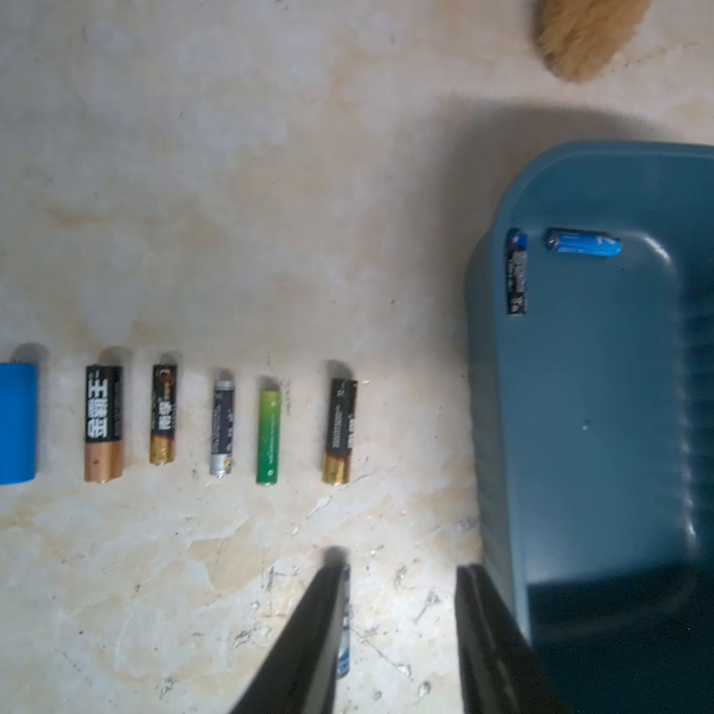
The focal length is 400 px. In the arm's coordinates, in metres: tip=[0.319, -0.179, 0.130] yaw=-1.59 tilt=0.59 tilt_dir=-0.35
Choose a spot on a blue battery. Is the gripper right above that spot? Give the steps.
Blue battery: at (14, 388)
Going straight down, the gripper lands at: (363, 480)
Gap right in the image ≈ -0.150 m
Gap up in the image ≈ 0.045 m
Image right, in the arm's axes = (cos(yaw), sin(yaw)) = (cos(-1.59), sin(-1.59)) = (-0.019, -1.000)
Image up, in the arm's axes = (-sin(yaw), cos(yaw)) = (1.000, -0.019)
Move = gap right × image right + gap up × image up = -0.150 × (-0.019, -1.000) + 0.045 × (1.000, -0.019) = (0.048, 0.149) m
Target = tip + move = (0.319, -0.179) + (0.048, 0.149) = (0.367, -0.030) m
Distance to move = √(0.048² + 0.149²) = 0.157 m
Lined up (within 0.02 m)? 0.157 ≥ 0.02, so no
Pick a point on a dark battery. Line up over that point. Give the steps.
Dark battery: at (165, 373)
Going straight down, the gripper lands at: (363, 480)
Gap right in the image ≈ -0.092 m
Gap up in the image ≈ 0.051 m
Image right, in the arm's axes = (cos(yaw), sin(yaw)) = (cos(-1.59), sin(-1.59)) = (-0.019, -1.000)
Image up, in the arm's axes = (-sin(yaw), cos(yaw)) = (1.000, -0.019)
Move = gap right × image right + gap up × image up = -0.092 × (-0.019, -1.000) + 0.051 × (1.000, -0.019) = (0.053, 0.091) m
Target = tip + move = (0.319, -0.179) + (0.053, 0.091) = (0.372, -0.088) m
Distance to move = √(0.053² + 0.091²) = 0.105 m
Already lined up (within 0.02 m)? 0.105 ≥ 0.02, so no
